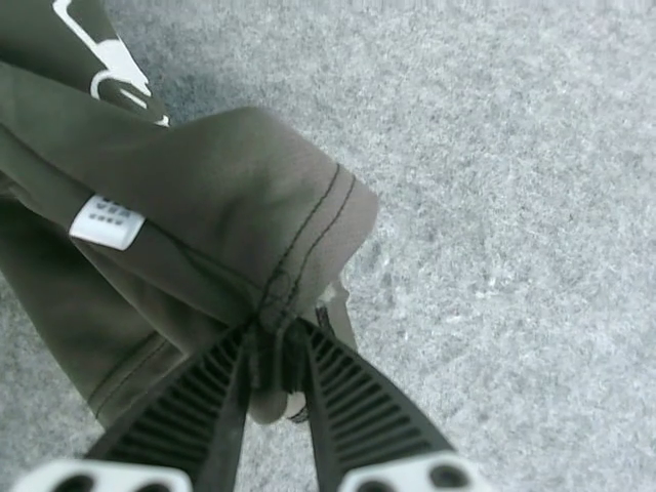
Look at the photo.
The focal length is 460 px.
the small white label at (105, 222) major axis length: 2 centimetres
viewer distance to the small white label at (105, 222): 14 centimetres
